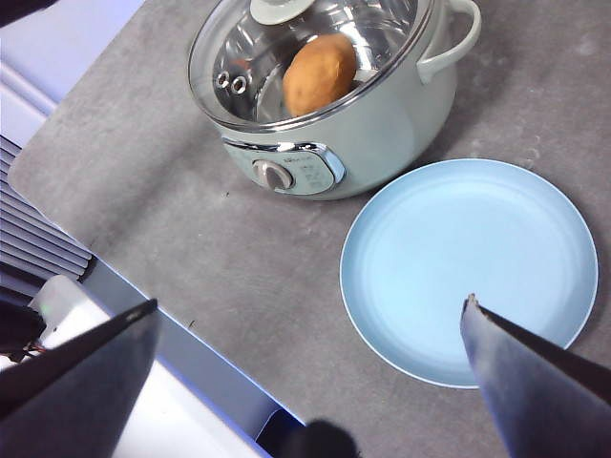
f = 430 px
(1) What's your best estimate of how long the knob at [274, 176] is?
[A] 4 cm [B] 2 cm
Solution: A
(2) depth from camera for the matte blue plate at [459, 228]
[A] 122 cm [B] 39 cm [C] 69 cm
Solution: B
